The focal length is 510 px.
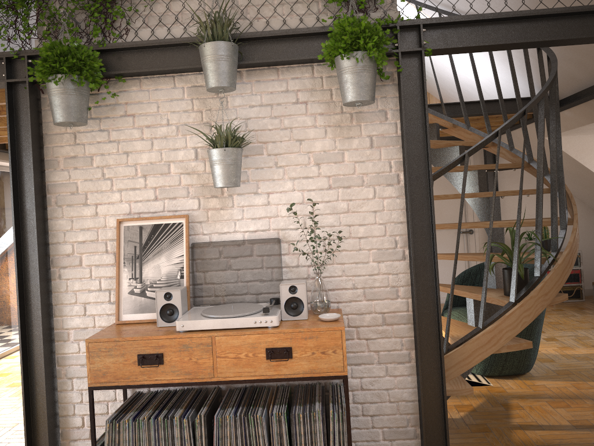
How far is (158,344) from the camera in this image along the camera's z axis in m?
2.49

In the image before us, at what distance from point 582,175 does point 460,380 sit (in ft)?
14.9

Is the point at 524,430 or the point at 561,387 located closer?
the point at 524,430

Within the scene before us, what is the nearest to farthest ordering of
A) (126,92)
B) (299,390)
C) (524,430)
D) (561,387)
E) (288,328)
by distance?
(288,328)
(299,390)
(126,92)
(524,430)
(561,387)

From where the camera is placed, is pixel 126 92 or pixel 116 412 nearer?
pixel 116 412

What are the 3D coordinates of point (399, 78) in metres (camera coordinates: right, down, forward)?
(0.56, -0.67, 2.81)

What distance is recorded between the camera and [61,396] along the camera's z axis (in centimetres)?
298

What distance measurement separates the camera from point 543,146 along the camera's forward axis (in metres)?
3.26

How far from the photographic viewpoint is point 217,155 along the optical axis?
268 centimetres

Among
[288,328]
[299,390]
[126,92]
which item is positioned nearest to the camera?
[288,328]

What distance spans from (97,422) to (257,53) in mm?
2303

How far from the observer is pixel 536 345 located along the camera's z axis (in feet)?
14.1

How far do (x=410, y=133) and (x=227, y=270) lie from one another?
1281 mm

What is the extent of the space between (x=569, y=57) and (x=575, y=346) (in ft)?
9.11

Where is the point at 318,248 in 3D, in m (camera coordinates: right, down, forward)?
(0.12, 0.27, 2.91)

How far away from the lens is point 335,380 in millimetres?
2897

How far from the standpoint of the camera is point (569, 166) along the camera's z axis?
6.55 m

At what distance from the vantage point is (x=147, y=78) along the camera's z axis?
117 inches

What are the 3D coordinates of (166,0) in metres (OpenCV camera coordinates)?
(-0.75, -1.16, 2.96)

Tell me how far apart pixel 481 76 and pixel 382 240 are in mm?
3744

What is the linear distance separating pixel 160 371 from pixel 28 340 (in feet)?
3.28

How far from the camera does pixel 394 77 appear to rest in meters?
2.89
